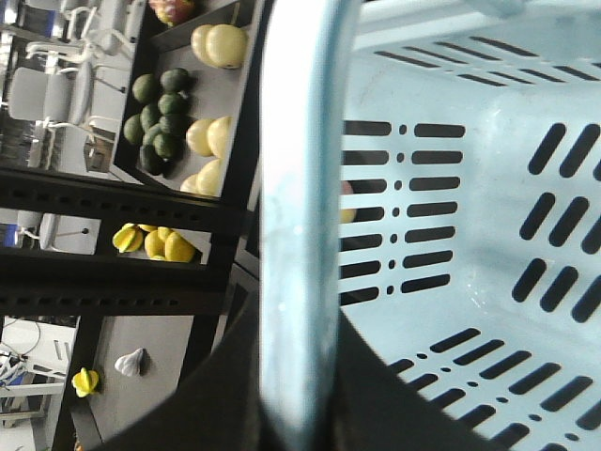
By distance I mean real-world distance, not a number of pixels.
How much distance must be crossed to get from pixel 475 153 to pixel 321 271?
0.25 metres

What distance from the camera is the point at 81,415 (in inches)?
55.59

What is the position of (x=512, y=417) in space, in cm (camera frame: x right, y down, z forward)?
(11.1, 10.6, 23.4)

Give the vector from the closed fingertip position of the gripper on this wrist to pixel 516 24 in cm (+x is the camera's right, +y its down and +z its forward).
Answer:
(7.8, -9.2, 4.0)

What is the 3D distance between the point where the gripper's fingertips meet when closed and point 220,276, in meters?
0.66

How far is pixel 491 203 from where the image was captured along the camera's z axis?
304 mm

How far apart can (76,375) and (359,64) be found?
1486 millimetres

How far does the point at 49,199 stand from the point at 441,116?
48.7 centimetres

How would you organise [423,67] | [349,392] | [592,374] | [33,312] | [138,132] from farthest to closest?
[138,132], [33,312], [592,374], [423,67], [349,392]

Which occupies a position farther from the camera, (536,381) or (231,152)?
(231,152)

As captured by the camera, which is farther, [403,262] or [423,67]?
[403,262]

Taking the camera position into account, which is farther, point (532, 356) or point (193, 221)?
point (193, 221)

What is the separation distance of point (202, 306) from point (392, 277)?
1.622 feet

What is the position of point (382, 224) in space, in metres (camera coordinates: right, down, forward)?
(0.056, 0.011, 0.282)

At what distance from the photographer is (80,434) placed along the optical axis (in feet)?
4.40

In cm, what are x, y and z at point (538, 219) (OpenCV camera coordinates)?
(15.2, 0.9, 28.7)

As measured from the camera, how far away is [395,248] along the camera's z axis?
0.949 feet

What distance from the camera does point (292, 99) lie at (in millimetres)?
78

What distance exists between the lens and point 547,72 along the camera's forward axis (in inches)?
8.39

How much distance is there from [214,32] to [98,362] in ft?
3.57

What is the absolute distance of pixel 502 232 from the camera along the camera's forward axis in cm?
30.2

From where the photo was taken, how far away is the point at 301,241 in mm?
77

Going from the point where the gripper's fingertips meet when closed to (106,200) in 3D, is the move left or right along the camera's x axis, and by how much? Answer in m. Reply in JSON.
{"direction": "left", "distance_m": 0.240}

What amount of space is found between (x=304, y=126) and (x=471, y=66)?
16.7cm

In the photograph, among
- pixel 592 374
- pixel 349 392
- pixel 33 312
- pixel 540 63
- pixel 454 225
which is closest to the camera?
pixel 349 392

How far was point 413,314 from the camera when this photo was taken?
294 millimetres

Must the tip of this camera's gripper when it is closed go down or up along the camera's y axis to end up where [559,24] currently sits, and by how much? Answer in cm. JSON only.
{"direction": "up", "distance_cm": 9.1}
